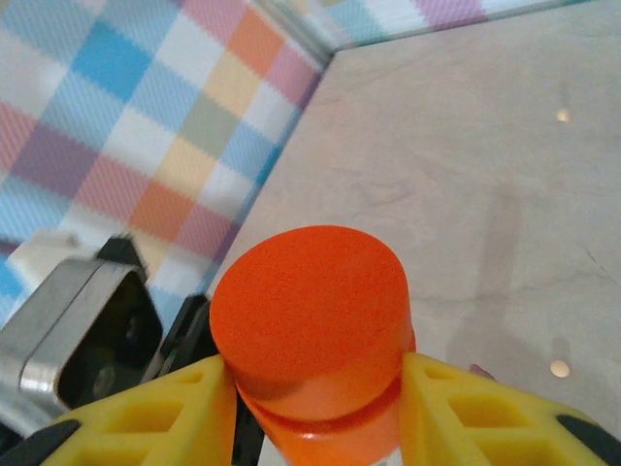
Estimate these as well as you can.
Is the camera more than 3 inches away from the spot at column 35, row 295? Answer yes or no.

yes

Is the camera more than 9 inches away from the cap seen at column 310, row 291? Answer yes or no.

no

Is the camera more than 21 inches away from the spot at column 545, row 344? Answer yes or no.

no

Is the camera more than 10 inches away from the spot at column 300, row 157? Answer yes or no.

yes

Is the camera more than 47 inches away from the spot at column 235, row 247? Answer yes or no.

no

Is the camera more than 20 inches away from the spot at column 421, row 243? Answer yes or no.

no

